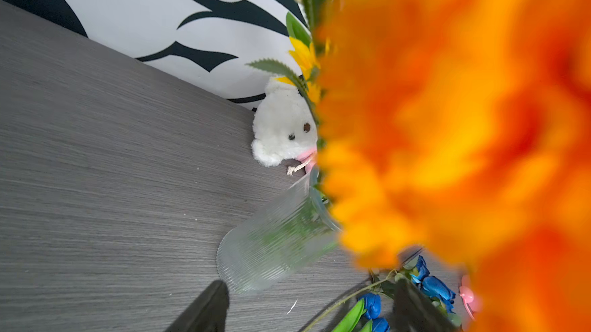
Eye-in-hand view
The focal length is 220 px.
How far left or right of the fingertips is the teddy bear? 38 millimeters left
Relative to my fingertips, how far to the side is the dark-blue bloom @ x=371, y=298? 110 millimeters right
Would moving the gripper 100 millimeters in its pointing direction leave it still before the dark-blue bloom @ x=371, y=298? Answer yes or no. yes
